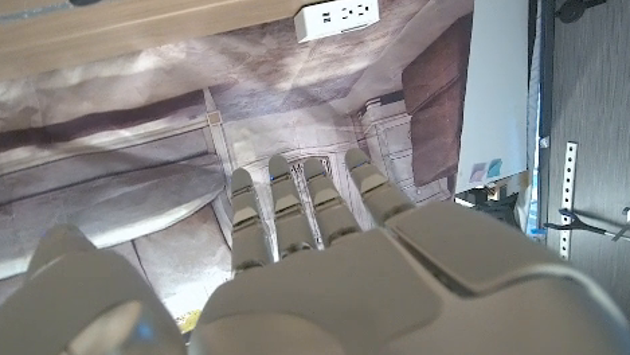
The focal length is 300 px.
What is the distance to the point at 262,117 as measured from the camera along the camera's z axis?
62.3cm

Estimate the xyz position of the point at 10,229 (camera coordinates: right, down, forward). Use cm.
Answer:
(-54.6, 8.5, 47.0)

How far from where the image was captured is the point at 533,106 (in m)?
1.75

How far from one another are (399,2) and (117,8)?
0.54 metres

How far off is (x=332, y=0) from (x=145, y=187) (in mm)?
465

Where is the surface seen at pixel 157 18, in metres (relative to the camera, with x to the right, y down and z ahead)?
(-0.207, -0.192, 0.373)

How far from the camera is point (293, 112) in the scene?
0.63 meters

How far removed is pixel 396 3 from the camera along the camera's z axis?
0.65 m

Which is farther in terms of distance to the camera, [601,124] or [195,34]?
[601,124]

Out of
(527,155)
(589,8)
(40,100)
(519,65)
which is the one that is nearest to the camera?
(40,100)

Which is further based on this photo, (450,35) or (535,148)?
(535,148)

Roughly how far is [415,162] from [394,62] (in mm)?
211

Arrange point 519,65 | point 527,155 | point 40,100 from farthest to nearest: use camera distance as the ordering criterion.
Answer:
point 527,155 > point 519,65 > point 40,100

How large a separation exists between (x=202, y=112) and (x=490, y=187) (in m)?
1.93

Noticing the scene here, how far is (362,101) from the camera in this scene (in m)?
0.68

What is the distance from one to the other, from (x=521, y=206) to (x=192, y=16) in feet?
7.22

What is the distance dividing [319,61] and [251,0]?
0.775 ft

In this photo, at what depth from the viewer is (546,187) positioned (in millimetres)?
1857

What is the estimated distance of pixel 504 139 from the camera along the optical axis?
70.58 inches

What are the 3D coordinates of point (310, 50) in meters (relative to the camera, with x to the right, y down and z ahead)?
(-0.012, -0.238, 0.621)

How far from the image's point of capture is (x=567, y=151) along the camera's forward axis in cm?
167.6

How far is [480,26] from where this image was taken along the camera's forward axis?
1581mm

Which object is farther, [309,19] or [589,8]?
[589,8]
